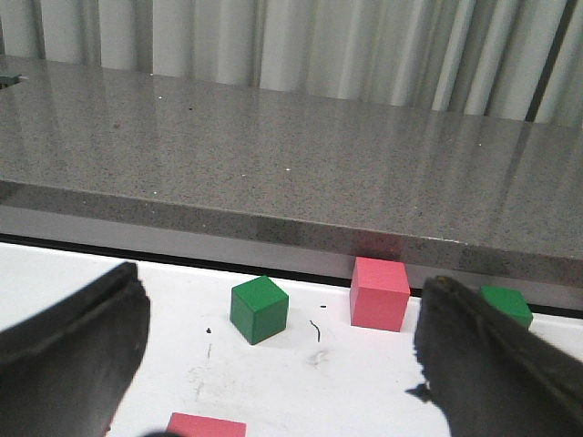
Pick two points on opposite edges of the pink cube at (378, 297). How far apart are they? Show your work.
Real size ≈ 8.2 cm
Edges: (374, 328), (384, 261)
Size in the image = √((384 − 374)² + (328 − 261)²) = 68 px
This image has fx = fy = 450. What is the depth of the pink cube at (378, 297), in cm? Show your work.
Depth = focal length × real size / size in the image = 450 × 8.2 / 68 = 54.3 cm
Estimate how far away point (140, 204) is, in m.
0.580
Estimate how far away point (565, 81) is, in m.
1.053
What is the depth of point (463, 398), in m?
0.092
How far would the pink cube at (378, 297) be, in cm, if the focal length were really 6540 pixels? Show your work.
Depth = focal length × real size / size in the image = 6540 × 8.2 / 68 = 788.6 cm
